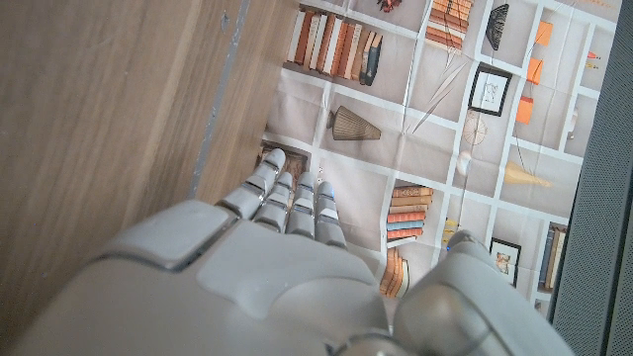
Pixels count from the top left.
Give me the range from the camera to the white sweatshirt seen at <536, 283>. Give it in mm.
not in this picture
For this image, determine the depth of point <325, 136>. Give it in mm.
531 mm
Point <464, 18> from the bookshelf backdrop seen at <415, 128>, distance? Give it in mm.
290 mm
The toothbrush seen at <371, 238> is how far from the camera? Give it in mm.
not in this picture
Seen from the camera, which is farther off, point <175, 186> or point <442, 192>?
point <442, 192>
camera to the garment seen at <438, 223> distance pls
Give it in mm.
not in frame
